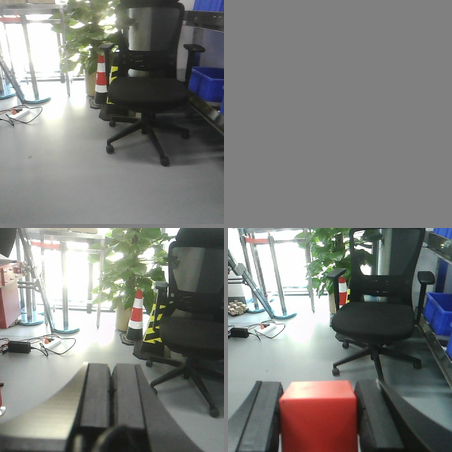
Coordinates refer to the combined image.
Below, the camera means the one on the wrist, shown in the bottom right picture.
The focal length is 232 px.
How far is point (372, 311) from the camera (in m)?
1.46
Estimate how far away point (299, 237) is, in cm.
234.1
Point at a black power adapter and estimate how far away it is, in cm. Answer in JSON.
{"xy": [240, 331], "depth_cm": 223.6}
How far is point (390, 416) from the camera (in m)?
0.08
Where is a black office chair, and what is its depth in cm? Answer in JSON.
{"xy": [374, 319], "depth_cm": 136.0}
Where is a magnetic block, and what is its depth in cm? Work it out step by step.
Location: (318, 420)
Endpoints: (280, 417), (357, 416)
Size in the image = √((357 − 280)² + (417 − 416)²) = 77 px
Actual size ≈ 3.0 cm
Distance from the camera = focal length × actual size / size in the image = 232 × 3.0 / 77 = 9.0 cm
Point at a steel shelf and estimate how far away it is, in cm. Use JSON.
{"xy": [441, 356], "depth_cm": 122.4}
